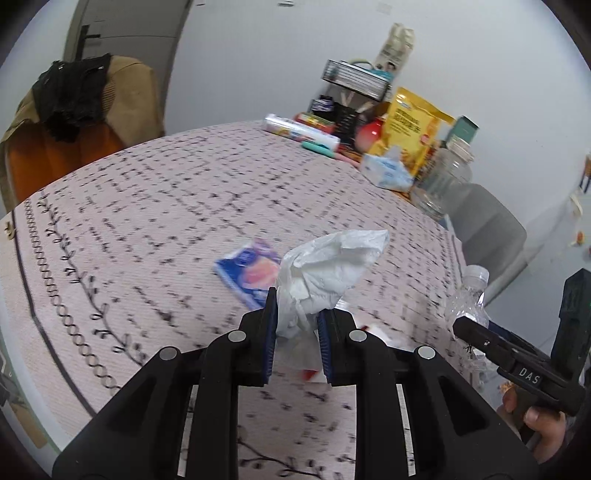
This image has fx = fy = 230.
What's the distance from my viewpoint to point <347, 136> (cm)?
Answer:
approx. 78.6 centimetres
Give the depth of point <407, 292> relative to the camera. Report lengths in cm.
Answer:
approx. 27.8 centimetres
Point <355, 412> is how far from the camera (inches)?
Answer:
approx. 5.7 inches
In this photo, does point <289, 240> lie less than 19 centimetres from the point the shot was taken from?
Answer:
no
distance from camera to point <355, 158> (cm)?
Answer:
approx. 61.3 centimetres
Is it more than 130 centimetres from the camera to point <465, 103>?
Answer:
no
